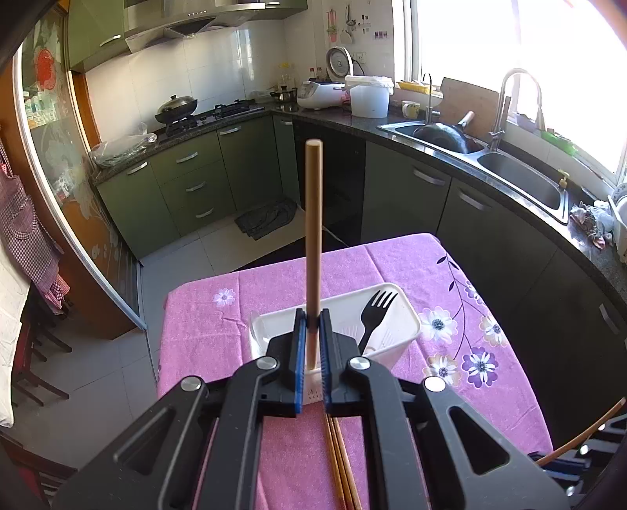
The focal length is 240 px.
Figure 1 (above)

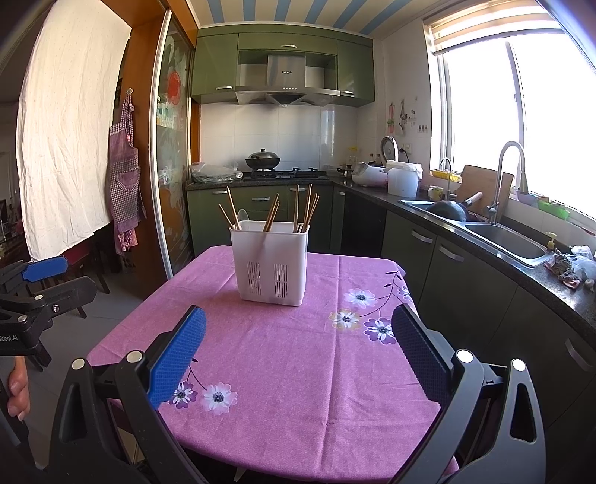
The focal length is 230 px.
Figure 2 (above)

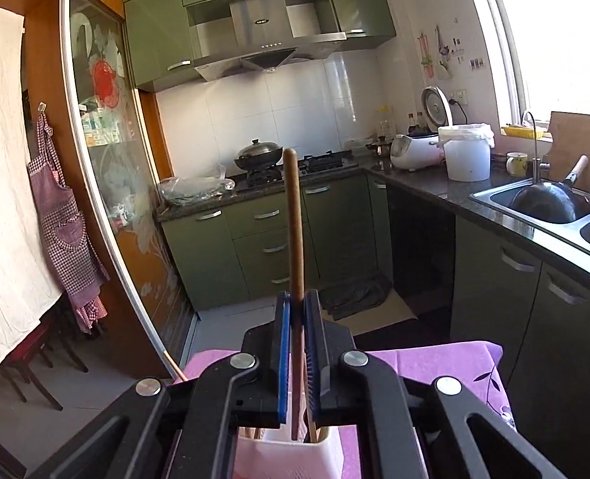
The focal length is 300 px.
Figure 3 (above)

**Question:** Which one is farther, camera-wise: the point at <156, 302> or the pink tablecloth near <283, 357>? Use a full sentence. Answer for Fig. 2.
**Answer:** Between the point at <156, 302> and the pink tablecloth near <283, 357>, the object deeper in the scene is the point at <156, 302>.

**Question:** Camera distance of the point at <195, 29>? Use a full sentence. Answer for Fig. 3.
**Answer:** Along the camera's viewing axis, the point at <195, 29> is 171.2 cm out.

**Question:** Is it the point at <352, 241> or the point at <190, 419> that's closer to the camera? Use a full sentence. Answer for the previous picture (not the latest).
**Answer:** Of the two, the point at <352, 241> and the point at <190, 419>, the one nearest the camera is the point at <190, 419>.

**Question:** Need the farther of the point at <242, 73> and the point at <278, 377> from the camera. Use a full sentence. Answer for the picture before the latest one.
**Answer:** Between the point at <242, 73> and the point at <278, 377>, the object deeper in the scene is the point at <242, 73>.

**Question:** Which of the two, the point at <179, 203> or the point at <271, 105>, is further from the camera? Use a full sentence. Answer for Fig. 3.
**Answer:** Comparing the point at <271, 105> and the point at <179, 203>, the more distant object is the point at <271, 105>.

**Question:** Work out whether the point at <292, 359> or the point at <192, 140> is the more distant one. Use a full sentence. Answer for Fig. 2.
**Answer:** Between the point at <292, 359> and the point at <192, 140>, the greater distance from the camera belongs to the point at <192, 140>.

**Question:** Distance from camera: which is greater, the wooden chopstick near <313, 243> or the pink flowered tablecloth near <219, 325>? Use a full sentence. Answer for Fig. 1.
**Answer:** Between the pink flowered tablecloth near <219, 325> and the wooden chopstick near <313, 243>, the one that lies farther from the camera is the pink flowered tablecloth.

